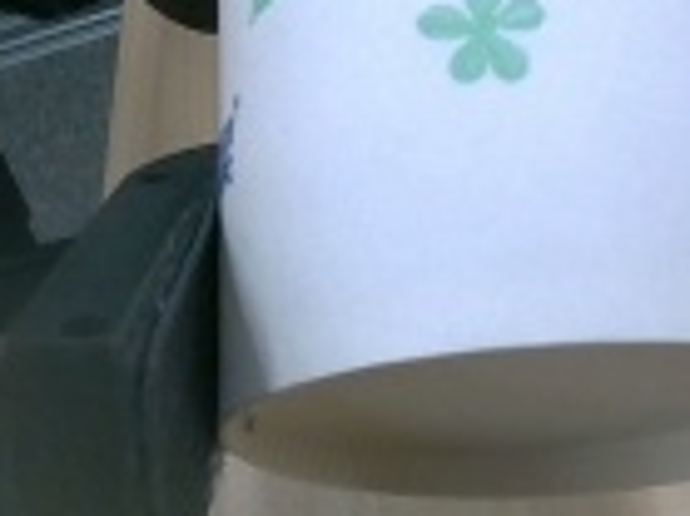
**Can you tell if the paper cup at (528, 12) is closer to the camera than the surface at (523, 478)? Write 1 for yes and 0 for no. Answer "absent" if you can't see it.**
1

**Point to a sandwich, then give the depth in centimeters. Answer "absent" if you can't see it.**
absent

